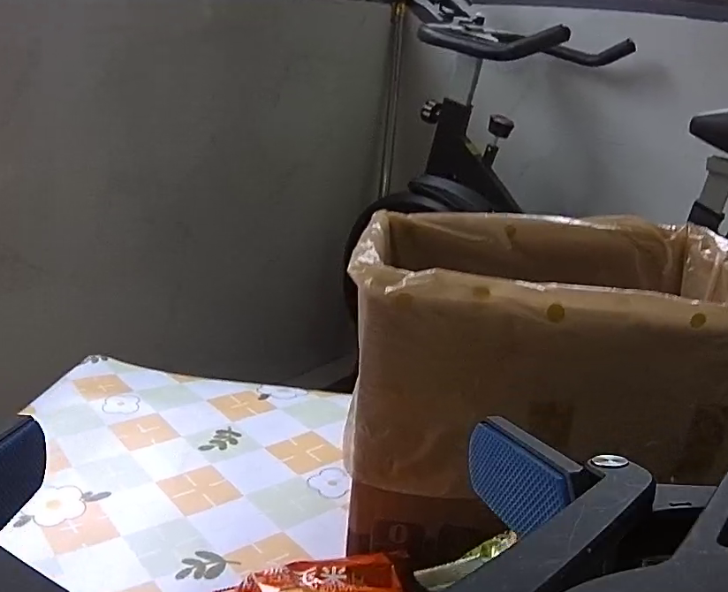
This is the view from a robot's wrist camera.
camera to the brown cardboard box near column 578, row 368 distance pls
0.359 metres
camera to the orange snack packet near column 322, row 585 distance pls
0.364 metres
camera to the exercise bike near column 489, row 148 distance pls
1.241 metres
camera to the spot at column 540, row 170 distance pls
1.524 metres
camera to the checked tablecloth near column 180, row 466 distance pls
0.549 metres
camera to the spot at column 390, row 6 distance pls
1.592 metres
